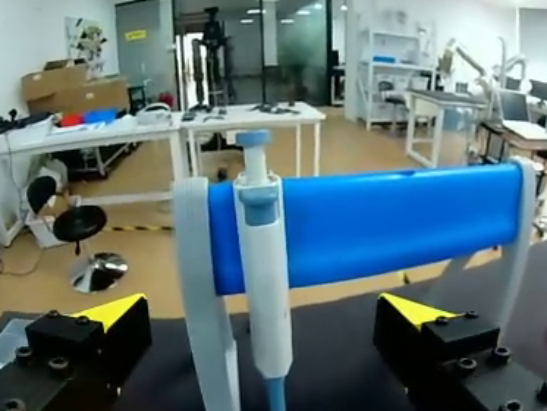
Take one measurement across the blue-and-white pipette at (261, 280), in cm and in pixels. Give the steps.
Real size ≈ 2.3 cm
Opposite edges: (244, 282), (288, 279)
Apparent size = √((288 − 244)² + (282 − 279)²) = 44 px
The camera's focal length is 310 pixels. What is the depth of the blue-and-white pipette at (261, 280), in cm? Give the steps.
Depth = focal length × real size / apparent size = 310 × 2.3 / 44 = 16.2 cm
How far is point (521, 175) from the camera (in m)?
0.201
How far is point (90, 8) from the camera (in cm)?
365.9
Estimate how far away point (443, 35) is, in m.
3.991
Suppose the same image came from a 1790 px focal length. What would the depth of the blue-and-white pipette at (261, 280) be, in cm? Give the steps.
Depth = focal length × real size / apparent size = 1790 × 2.3 / 44 = 93.6 cm
